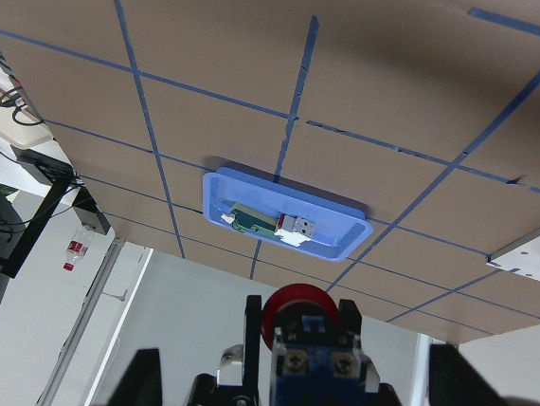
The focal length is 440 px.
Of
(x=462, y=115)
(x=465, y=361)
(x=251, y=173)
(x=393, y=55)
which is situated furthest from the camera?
(x=251, y=173)

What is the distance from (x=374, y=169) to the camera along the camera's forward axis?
692mm

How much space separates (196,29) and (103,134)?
0.401 m

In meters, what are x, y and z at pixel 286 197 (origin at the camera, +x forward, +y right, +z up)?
(0.820, 0.031, 0.010)

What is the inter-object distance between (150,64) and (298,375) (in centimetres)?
55.3

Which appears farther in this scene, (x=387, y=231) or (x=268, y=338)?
(x=387, y=231)

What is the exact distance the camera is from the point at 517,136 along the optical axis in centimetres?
54.1

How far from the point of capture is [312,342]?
0.547ft

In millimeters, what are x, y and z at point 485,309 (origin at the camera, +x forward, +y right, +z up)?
(1104, 532, -263)

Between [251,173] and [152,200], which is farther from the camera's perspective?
[152,200]

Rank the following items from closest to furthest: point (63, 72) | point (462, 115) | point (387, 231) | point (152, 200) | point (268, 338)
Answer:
point (268, 338)
point (462, 115)
point (63, 72)
point (387, 231)
point (152, 200)

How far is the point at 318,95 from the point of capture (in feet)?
1.886

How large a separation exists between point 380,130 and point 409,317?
902mm

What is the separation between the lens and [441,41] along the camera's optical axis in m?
0.451

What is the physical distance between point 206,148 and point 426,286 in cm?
64.2

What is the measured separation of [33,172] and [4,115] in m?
0.324

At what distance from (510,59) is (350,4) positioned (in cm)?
17.1

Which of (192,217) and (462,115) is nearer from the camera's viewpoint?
(462,115)

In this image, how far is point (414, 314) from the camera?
1.301 m

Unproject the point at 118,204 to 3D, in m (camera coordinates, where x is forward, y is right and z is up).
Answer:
(1.192, -0.412, -0.004)

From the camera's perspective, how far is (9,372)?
243.9cm

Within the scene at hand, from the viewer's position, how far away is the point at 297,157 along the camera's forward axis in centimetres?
72.5

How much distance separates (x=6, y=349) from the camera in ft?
8.107
